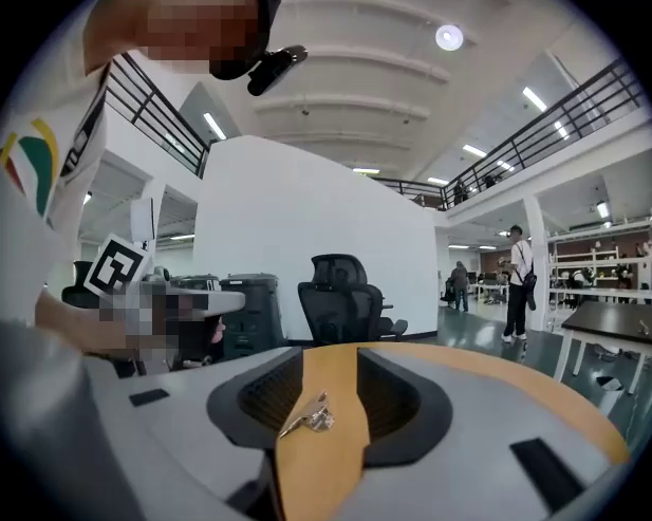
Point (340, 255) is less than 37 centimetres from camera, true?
no
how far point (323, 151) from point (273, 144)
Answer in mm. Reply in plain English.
The Euclidean distance from point (323, 151) to point (273, 144) measures 3536 millimetres.
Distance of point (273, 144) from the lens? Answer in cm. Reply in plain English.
Along the camera's viewing axis, point (273, 144) is 220.3 centimetres out.
